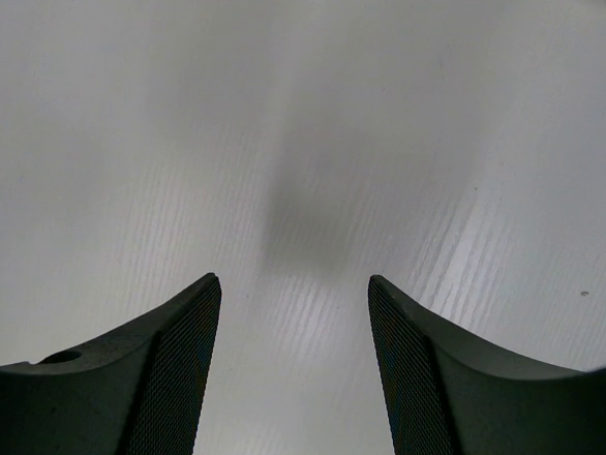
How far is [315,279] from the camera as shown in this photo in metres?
0.24

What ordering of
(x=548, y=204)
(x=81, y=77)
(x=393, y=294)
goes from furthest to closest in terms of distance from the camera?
(x=81, y=77), (x=548, y=204), (x=393, y=294)

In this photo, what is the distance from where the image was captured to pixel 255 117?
0.23 metres

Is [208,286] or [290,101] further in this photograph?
[290,101]

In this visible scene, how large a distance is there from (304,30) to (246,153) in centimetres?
7.5

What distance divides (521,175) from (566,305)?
0.08m

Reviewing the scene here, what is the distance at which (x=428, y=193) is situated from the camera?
0.23m

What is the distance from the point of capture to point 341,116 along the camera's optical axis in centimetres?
22.9

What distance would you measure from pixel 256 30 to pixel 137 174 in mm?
111

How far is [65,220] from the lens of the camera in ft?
0.84

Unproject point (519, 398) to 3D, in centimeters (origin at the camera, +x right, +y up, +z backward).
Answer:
(2.6, -2.0, -4.7)

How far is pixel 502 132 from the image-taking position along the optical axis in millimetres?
220

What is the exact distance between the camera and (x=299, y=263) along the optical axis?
242 mm

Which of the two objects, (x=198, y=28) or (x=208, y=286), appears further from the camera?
(x=198, y=28)

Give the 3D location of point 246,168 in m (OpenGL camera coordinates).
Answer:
(-0.033, 0.035, -0.239)

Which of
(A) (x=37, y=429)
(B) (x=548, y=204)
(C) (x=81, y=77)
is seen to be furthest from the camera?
(C) (x=81, y=77)

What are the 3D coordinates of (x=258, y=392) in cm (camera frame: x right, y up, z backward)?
(-2.9, -10.5, -25.6)

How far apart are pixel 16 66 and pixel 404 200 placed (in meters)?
0.25

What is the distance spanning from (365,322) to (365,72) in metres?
0.14

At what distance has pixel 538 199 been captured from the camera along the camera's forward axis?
0.727ft

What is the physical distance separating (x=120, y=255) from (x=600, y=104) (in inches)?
11.33

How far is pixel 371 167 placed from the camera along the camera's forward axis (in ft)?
0.76

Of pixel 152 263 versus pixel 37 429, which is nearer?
pixel 37 429
